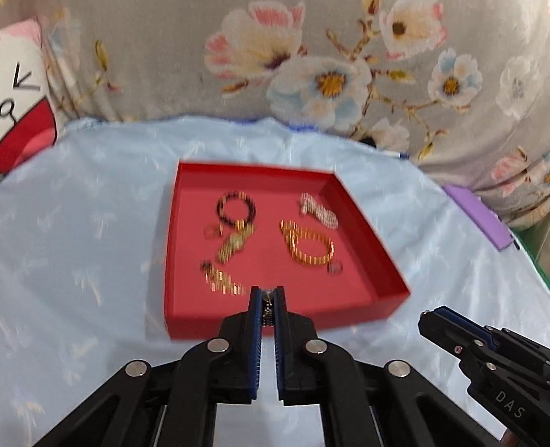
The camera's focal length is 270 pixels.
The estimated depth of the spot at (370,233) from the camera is 0.328 meters.
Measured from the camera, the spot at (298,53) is 0.445 meters away.
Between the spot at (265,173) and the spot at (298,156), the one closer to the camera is the spot at (265,173).
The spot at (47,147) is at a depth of 0.358 meters.
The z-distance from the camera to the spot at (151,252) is 0.282 meters.
